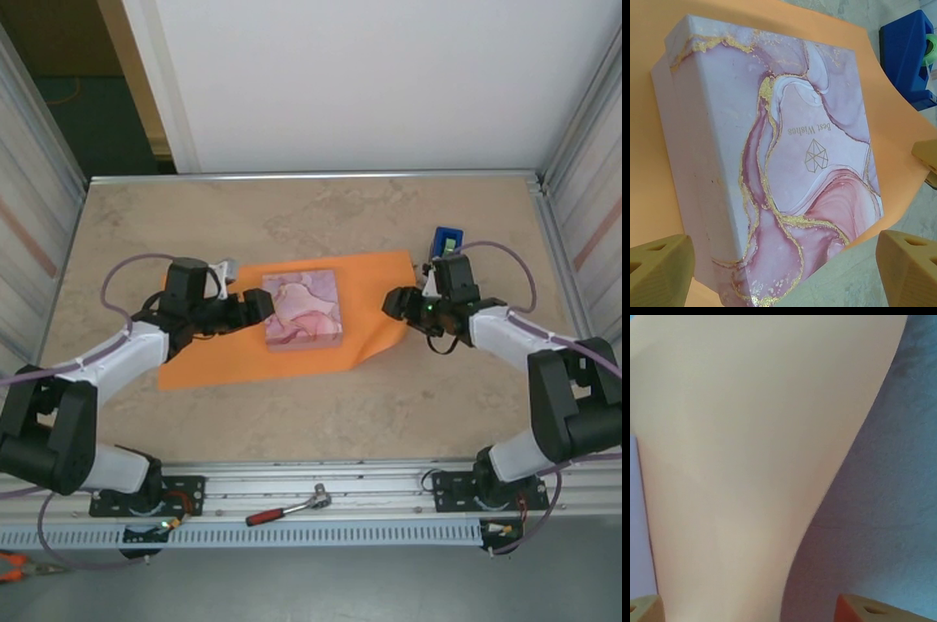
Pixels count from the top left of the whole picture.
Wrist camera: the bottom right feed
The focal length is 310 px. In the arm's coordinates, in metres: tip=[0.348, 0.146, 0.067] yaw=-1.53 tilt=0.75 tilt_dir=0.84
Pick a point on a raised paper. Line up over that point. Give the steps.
Raised paper: at (734, 469)
Where the gripper would land: (818, 575)
Gap right in the picture ≈ -0.047 m
Gap up in the picture ≈ 0.052 m
Picture right, in the arm's axes = (cos(yaw), sin(yaw)) = (cos(-1.53), sin(-1.53)) = (0.041, -0.999)
Picture up, in the arm's axes = (-sin(yaw), cos(yaw)) = (0.999, 0.041)
Move = gap right × picture right + gap up × picture up = -0.047 × (0.041, -0.999) + 0.052 × (0.999, 0.041) = (0.050, 0.049) m
Goal = tip + move = (0.348, 0.146) + (0.050, 0.049) = (0.398, 0.195) m
Length of the move = √(0.050² + 0.049²) = 0.070 m
Already lined up (within 0.02 m)? 0.070 ≥ 0.02, so no
